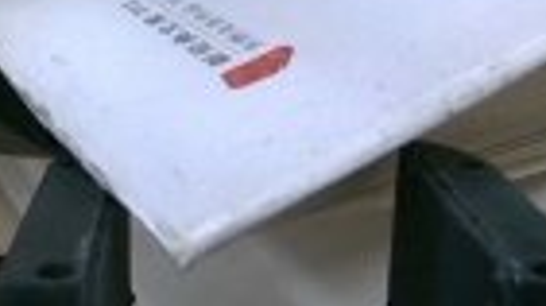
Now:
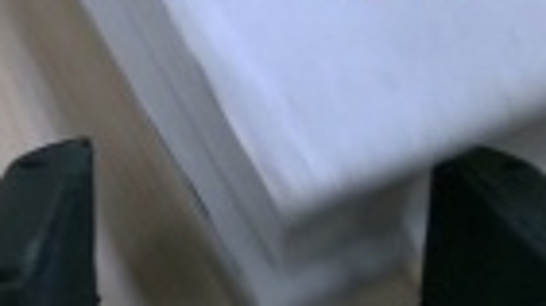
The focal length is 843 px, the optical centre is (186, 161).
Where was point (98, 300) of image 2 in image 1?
on the gripper
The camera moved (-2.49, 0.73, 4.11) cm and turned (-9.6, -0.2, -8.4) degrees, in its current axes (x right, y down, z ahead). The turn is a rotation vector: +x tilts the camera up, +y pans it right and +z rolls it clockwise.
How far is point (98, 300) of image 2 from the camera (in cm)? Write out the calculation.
In image 1: it moves with the camera, so can't triangulate
Estimated depth ≈ 11.0 cm
